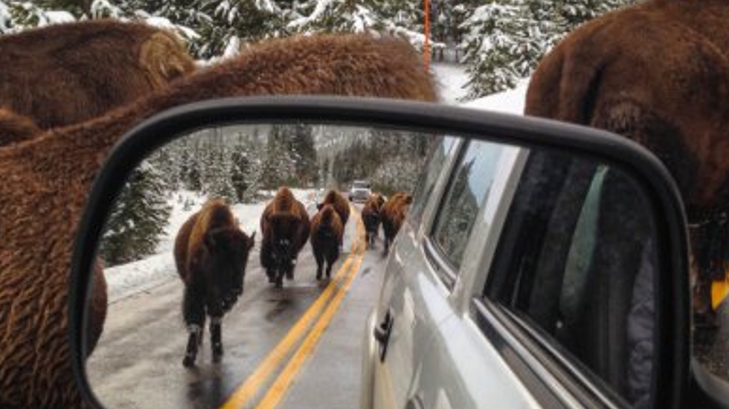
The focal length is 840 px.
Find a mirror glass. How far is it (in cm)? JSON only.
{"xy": [373, 304], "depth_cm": 33.9}
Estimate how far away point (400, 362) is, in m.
0.34
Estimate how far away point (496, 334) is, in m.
0.36
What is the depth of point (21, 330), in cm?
39.7
